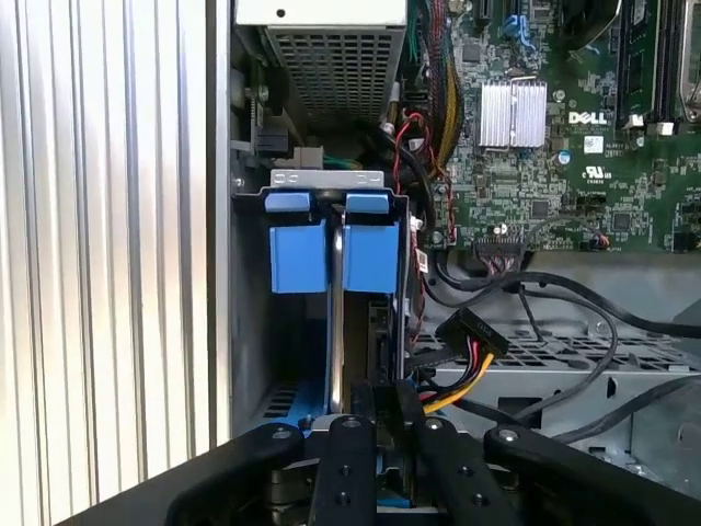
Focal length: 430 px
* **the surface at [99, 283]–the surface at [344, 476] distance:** 31.7 cm
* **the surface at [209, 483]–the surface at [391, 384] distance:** 8.0 cm
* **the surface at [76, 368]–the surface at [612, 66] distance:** 45.7 cm
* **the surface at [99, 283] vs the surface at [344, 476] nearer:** The surface at [344, 476]
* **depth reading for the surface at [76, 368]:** 33.9 cm
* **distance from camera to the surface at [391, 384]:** 15.5 cm
